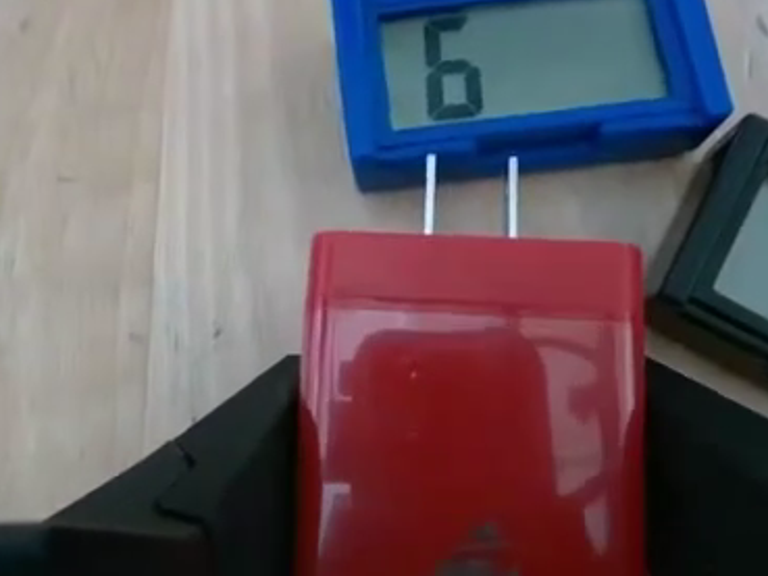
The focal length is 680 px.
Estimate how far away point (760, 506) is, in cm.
6.5
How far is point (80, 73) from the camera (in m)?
0.128
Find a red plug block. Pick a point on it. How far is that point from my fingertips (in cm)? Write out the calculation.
Where the fingertips would meet: pixel (453, 376), depth ≈ 11.0 cm
Red plug block: pixel (473, 429), depth ≈ 8.4 cm
Forward = object depth − fingertip depth = 8.4 − 11.0 = -2.6 cm
Right of the fingertips ≈ 0.0 cm
Down from the fingertips ≈ 0.2 cm
Straight-line distance = √(forward² + right² + down²) = √((-2.6)² + 0.0² + 0.2²) = 2.6 cm
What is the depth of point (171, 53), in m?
0.128
